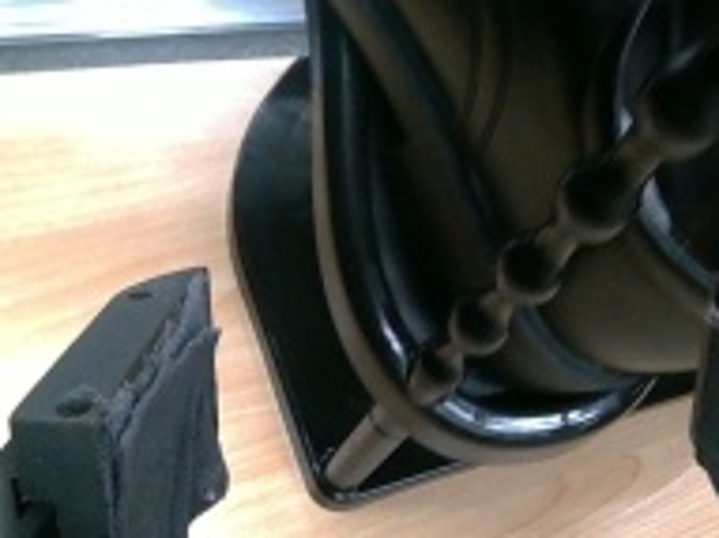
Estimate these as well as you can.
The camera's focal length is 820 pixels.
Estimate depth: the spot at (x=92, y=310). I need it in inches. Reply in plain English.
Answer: The spot at (x=92, y=310) sits 13.2 inches from the camera.
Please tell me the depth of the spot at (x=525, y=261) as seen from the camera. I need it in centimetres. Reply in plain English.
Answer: The depth of the spot at (x=525, y=261) is 17.9 centimetres.
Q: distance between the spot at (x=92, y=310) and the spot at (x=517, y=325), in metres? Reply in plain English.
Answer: A straight line from the spot at (x=92, y=310) to the spot at (x=517, y=325) would be 0.194 metres long.
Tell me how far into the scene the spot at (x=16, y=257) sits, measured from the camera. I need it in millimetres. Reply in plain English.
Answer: In camera coordinates, the spot at (x=16, y=257) has a depth of 336 millimetres.
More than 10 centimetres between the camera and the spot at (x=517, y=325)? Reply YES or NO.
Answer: YES
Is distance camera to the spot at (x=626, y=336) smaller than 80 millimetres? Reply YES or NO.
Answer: NO
